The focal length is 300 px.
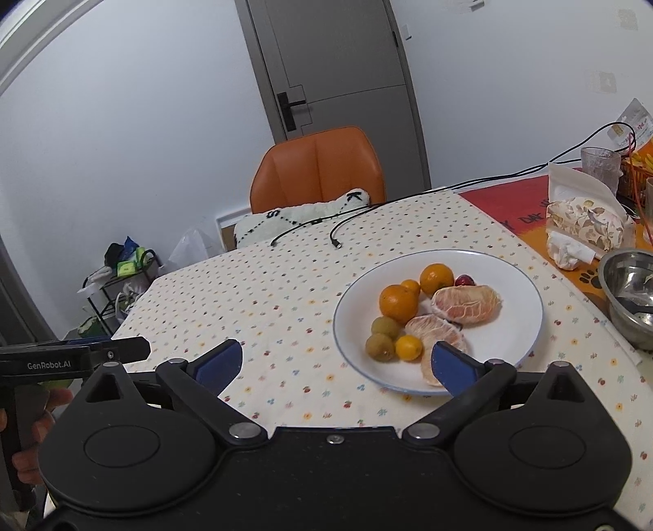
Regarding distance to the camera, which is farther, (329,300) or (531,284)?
(329,300)

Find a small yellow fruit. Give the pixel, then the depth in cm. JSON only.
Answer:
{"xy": [409, 347], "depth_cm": 26.1}

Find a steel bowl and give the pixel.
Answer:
(629, 290)

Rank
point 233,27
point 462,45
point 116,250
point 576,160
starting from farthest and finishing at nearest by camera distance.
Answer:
point 116,250
point 233,27
point 462,45
point 576,160

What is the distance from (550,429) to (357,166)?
0.94 meters

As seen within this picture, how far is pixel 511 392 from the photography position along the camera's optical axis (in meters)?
0.08

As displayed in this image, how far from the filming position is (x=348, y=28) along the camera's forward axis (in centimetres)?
136.1

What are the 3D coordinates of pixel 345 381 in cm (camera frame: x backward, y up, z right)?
(-27.7, -10.5, 0.9)

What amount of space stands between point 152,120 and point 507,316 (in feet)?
6.47

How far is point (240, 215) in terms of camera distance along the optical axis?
1.77m

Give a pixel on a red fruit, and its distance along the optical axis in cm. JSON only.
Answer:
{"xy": [464, 280], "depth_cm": 31.4}

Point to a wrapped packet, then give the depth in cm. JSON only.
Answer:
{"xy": [588, 228], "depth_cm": 30.8}

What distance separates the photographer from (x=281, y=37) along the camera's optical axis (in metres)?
1.34

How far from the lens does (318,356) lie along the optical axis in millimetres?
314

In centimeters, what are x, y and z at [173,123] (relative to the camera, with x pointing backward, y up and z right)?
(-147.3, 87.1, -96.3)

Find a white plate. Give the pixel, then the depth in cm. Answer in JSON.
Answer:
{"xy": [518, 326], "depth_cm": 24.6}

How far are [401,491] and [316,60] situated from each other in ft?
6.11

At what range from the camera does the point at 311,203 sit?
40.94 inches

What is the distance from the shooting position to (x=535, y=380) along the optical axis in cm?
7.5

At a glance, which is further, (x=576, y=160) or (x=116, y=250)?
(x=116, y=250)

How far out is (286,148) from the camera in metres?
1.02

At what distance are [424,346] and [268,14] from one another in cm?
187.4
